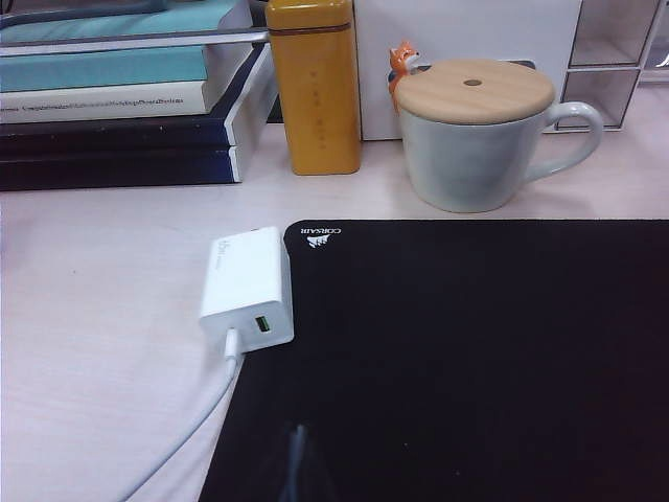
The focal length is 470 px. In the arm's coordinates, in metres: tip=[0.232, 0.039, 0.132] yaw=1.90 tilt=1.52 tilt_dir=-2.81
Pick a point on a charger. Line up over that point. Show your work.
Charger: pixel (248, 284)
Going straight down, the gripper lands: below the picture
Gap right in the picture ≈ -0.049 m
Gap up in the picture ≈ 0.137 m
Picture right, in the arm's axes = (cos(yaw), sin(yaw)) = (cos(1.90), sin(1.90)) = (-0.323, 0.946)
Picture up, in the arm's axes = (-sin(yaw), cos(yaw)) = (-0.946, -0.323)
Move = gap right × picture right + gap up × picture up = -0.049 × (-0.323, 0.946) + 0.137 × (-0.946, -0.323) = (-0.114, -0.091) m
New position = tip + move = (0.232, 0.039) + (-0.114, -0.091) = (0.118, -0.052) m
Distance to move = √((-0.114)² + (-0.091)²) = 0.146 m
Already lined up (within 0.02 m)? 0.146 ≥ 0.02, so no
